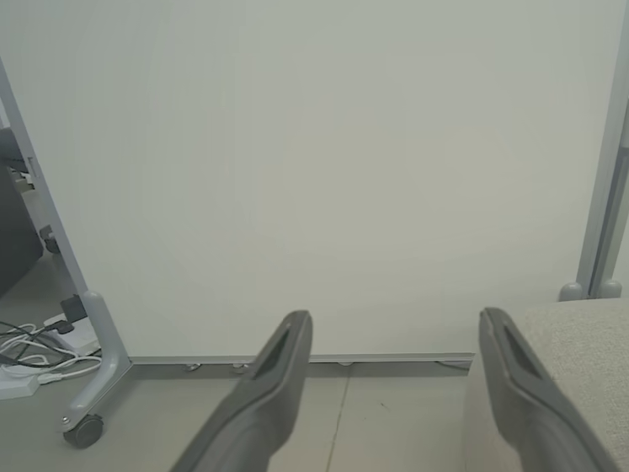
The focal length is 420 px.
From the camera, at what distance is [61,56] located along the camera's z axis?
743 millimetres

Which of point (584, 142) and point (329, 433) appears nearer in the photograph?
point (584, 142)

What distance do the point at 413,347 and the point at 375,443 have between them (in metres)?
0.211

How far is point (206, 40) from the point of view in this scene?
2.274 feet

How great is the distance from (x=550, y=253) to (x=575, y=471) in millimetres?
768

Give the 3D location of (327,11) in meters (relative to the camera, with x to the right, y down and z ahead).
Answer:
(0.022, -0.326, 0.646)

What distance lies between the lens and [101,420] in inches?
34.05

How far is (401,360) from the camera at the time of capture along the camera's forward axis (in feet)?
2.800

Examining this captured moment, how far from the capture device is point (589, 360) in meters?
0.349

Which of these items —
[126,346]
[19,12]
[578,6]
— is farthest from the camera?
[126,346]

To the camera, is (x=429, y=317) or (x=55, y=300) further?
(x=55, y=300)

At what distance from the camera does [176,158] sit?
0.772 m

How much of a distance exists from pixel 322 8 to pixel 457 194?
352 millimetres

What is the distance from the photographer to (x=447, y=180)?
69.9 cm

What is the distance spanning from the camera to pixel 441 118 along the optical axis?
2.184ft

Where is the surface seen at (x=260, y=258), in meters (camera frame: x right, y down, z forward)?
(-0.100, 0.044, 0.816)

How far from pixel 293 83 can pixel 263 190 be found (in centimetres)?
18.3

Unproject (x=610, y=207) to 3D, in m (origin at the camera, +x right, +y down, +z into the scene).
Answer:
(0.524, -0.056, 0.661)

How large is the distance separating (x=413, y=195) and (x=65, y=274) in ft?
4.860

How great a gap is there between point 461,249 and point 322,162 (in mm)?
297

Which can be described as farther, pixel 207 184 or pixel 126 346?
pixel 126 346

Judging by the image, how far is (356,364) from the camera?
3.134 ft

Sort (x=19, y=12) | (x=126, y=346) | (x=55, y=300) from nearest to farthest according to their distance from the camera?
(x=19, y=12) < (x=126, y=346) < (x=55, y=300)
